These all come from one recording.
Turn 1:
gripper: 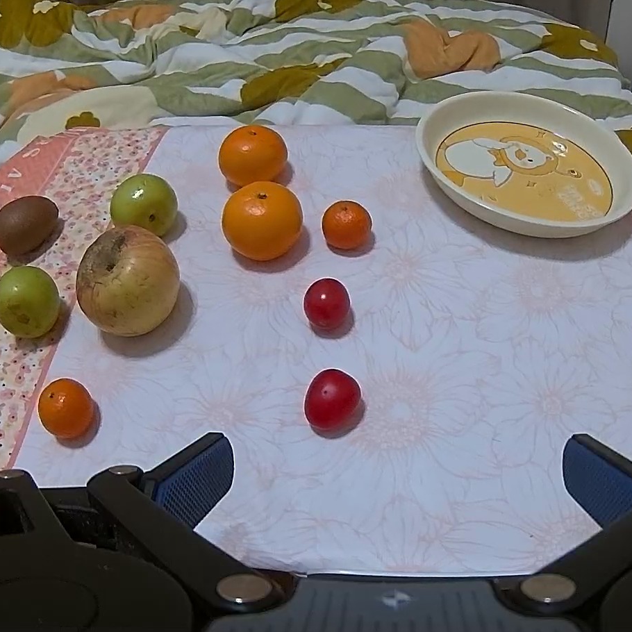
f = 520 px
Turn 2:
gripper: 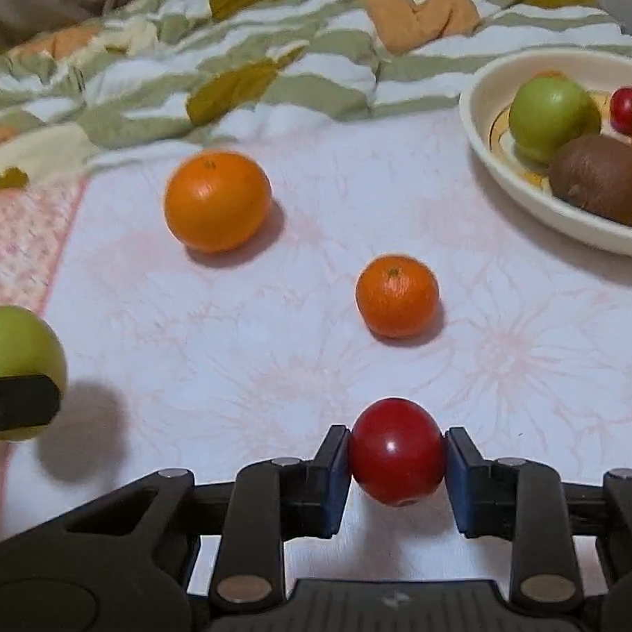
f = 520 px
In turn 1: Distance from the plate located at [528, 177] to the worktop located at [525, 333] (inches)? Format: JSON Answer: {"value_in": 6.7}
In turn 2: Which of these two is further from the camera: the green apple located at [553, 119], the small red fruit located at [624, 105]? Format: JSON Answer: {"value": "small red fruit"}
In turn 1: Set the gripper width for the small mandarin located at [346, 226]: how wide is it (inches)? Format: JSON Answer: {"value_in": 1.4}
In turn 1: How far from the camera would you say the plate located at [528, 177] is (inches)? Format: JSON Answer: {"value_in": 17.3}
